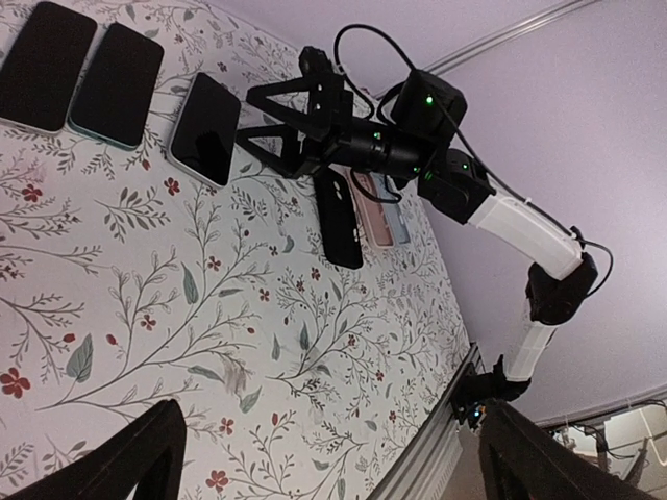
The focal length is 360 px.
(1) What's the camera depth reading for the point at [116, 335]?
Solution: 21 cm
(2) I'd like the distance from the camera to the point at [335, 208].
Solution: 50 cm
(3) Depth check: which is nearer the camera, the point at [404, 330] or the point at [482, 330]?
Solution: The point at [404, 330]
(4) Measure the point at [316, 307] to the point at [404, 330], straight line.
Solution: 22 cm
